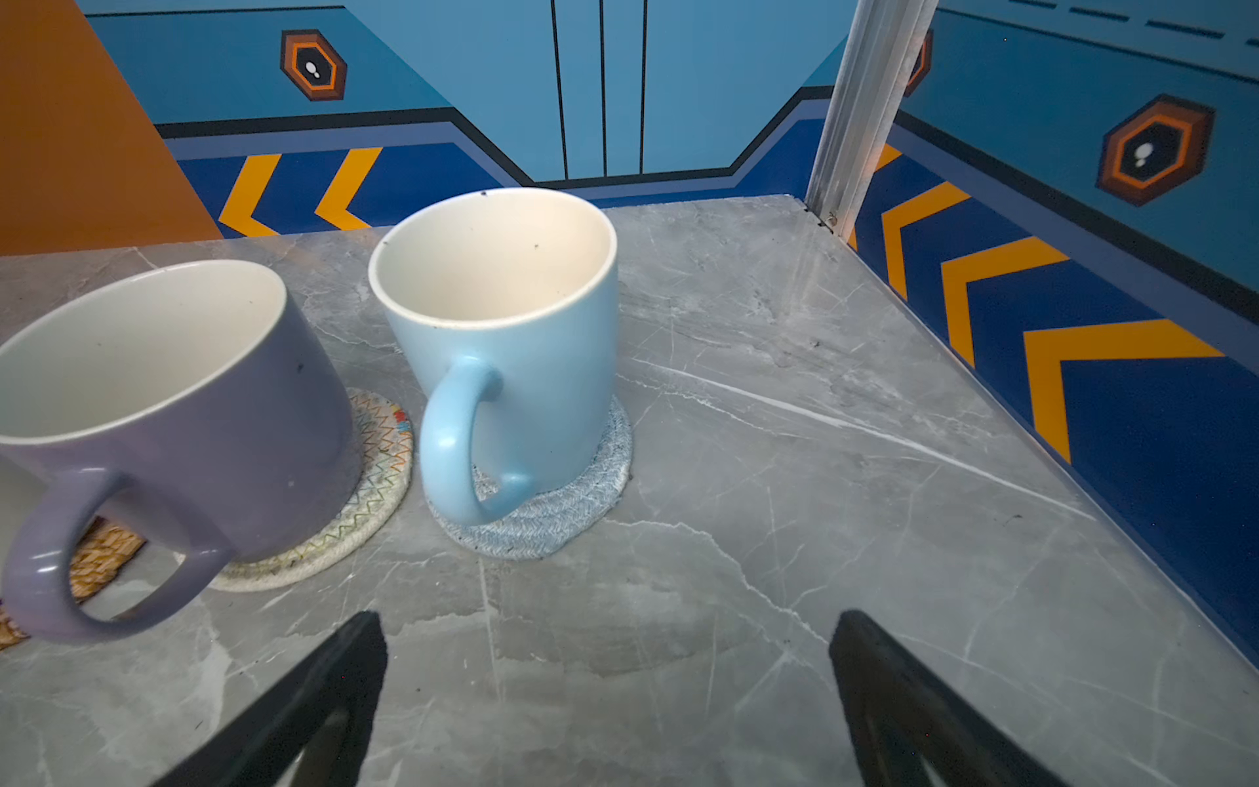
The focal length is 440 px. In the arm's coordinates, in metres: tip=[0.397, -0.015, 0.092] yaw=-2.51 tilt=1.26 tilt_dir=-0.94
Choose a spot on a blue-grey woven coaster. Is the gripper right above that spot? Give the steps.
Blue-grey woven coaster: at (531, 534)
Spot straight below the gripper: (612, 721)
Error right in the image ≈ -0.035 m
Error up in the image ≈ 0.063 m
Image right, in the arm's axes = (cos(yaw), sin(yaw)) = (cos(-2.51), sin(-2.51)) = (-0.807, -0.590)
Image up, in the arm's axes = (-sin(yaw), cos(yaw)) = (0.590, -0.807)
Move = error right · image right + error up · image up = -0.035 · (-0.807, -0.590) + 0.063 · (0.590, -0.807) = (0.065, -0.030) m
Target = tip + move = (0.397, -0.015) + (0.065, -0.030) = (0.462, -0.045) m
Distance to move = √(0.065² + (-0.030)²) = 0.072 m
Lined up (within 0.02 m)? 0.072 ≥ 0.02, so no
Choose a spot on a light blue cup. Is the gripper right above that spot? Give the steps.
Light blue cup: at (492, 277)
Spot straight below the gripper: (612, 721)
Error right in the image ≈ -0.050 m
Error up in the image ≈ 0.135 m
Image right, in the arm's axes = (cos(yaw), sin(yaw)) = (cos(-2.51), sin(-2.51)) = (-0.807, -0.590)
Image up, in the arm's axes = (-sin(yaw), cos(yaw)) = (0.590, -0.807)
Move = error right · image right + error up · image up = -0.050 · (-0.807, -0.590) + 0.135 · (0.590, -0.807) = (0.120, -0.079) m
Target = tip + move = (0.397, -0.015) + (0.120, -0.079) = (0.517, -0.094) m
Distance to move = √(0.120² + (-0.079)²) = 0.144 m
Lined up (within 0.02 m)? 0.144 ≥ 0.02, so no
